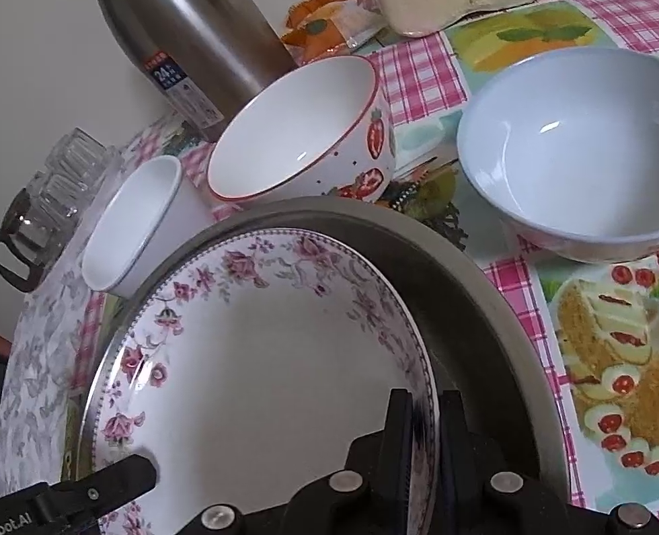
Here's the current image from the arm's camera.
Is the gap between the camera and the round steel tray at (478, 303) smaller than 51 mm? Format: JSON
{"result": false}
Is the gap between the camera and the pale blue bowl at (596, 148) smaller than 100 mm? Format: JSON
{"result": false}
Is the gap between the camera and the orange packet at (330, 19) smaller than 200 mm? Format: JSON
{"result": false}
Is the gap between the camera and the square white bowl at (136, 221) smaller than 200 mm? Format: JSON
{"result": false}
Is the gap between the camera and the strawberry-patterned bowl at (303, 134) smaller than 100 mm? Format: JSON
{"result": false}
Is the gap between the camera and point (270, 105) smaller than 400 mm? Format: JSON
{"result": true}
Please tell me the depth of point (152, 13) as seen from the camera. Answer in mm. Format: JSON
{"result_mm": 288}
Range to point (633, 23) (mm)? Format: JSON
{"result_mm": 206}
